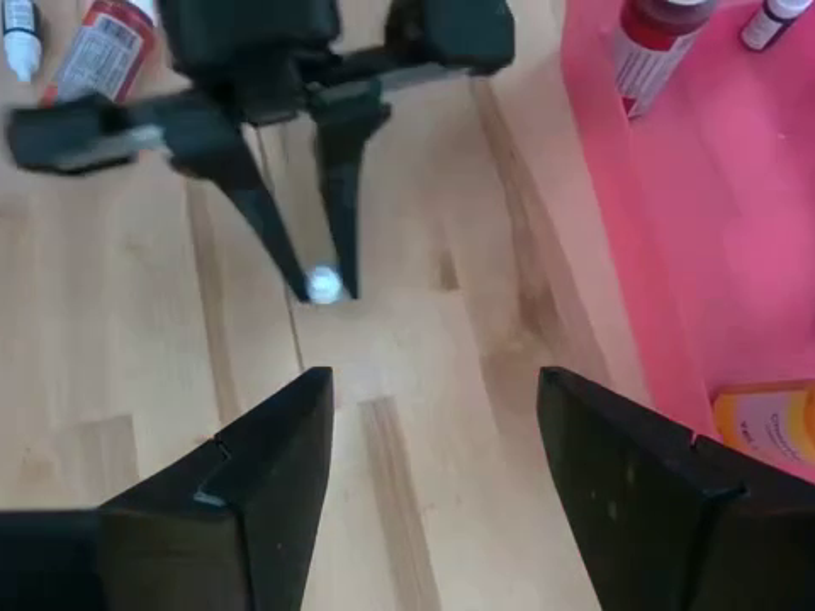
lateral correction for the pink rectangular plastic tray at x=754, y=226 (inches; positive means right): +6.7
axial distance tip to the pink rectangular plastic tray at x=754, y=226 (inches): 6.9
